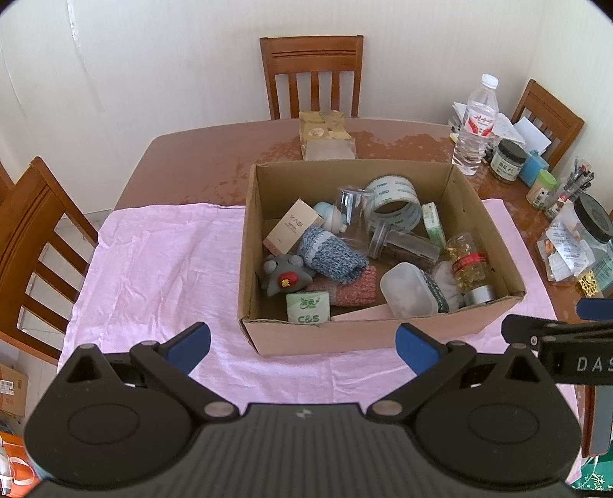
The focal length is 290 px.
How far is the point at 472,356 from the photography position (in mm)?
80

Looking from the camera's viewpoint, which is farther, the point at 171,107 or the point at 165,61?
the point at 171,107

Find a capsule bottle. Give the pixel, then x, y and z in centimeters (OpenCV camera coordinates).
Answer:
(467, 266), at (19.4, 1.1, 29.8)

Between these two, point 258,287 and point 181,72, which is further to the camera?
point 181,72

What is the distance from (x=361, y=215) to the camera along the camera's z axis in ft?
1.121

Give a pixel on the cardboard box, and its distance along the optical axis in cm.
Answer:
(384,337), 26.6 cm

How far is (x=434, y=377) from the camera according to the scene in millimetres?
71

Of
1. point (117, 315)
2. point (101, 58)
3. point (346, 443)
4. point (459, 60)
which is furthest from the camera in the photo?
point (459, 60)

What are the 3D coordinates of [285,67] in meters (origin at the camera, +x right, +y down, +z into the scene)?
(-0.067, -0.699, 0.883)

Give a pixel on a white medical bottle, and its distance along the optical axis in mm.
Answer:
(408, 288), 269 mm

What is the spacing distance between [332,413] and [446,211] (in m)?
0.414

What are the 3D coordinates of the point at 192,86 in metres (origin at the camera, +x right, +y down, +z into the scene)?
(-0.451, -0.695, 0.946)

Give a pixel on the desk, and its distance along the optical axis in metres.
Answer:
(200,160), 0.538 metres

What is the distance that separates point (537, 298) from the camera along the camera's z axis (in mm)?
336

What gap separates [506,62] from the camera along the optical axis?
32.69 inches

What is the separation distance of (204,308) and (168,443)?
12.46 inches

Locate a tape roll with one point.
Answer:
[394,202]

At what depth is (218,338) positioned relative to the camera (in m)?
0.320

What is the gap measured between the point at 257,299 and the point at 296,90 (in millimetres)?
952

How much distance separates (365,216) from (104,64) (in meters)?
1.252

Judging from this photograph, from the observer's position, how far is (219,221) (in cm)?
42.8

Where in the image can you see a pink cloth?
[160,268]

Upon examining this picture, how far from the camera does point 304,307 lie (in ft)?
0.981
